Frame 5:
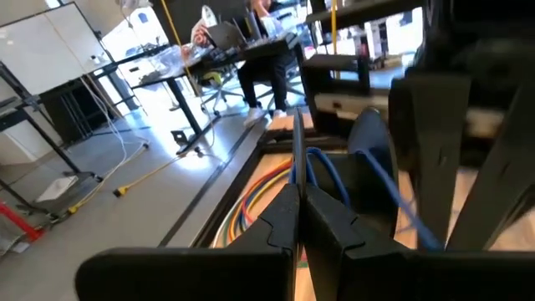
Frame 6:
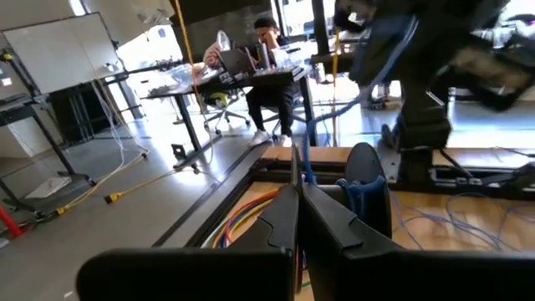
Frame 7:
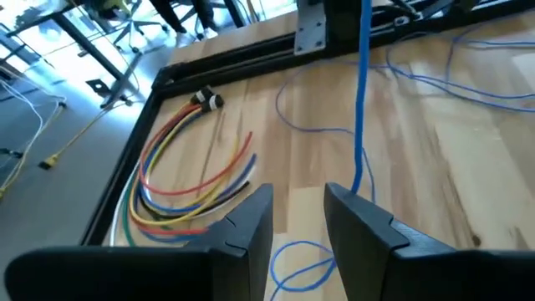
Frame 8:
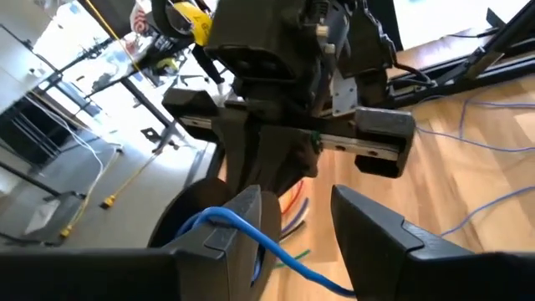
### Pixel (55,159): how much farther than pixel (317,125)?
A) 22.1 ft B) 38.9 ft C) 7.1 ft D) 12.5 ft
D) 12.5 ft

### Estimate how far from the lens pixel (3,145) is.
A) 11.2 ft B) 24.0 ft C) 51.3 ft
A) 11.2 ft

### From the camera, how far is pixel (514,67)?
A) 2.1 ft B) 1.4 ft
B) 1.4 ft

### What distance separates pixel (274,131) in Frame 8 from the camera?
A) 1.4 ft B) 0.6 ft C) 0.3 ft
B) 0.6 ft

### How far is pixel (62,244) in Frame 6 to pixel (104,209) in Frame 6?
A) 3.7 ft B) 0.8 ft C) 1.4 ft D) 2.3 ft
C) 1.4 ft

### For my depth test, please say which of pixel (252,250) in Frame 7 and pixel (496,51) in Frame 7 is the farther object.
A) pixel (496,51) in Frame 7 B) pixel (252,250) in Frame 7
A) pixel (496,51) in Frame 7

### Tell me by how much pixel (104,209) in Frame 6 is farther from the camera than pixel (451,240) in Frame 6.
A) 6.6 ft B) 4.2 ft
A) 6.6 ft

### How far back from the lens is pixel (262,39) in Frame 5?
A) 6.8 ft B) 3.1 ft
A) 6.8 ft

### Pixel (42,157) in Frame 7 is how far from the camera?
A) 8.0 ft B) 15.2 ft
A) 8.0 ft

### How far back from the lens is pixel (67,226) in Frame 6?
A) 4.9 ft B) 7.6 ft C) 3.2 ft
B) 7.6 ft

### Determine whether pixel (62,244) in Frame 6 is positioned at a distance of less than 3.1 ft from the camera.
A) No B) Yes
A) No

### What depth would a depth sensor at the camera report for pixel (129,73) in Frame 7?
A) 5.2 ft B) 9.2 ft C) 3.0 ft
B) 9.2 ft

